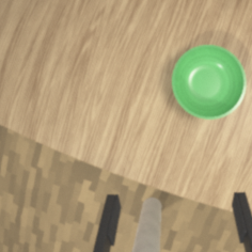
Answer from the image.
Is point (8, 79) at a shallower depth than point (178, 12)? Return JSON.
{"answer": false}
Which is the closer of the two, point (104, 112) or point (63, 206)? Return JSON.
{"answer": "point (104, 112)"}
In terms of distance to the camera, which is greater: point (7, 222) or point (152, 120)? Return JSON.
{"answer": "point (7, 222)"}
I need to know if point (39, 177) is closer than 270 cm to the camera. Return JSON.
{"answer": true}
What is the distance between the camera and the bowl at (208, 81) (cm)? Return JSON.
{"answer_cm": 30.2}
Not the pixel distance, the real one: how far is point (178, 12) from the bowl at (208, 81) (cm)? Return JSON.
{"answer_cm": 10.2}
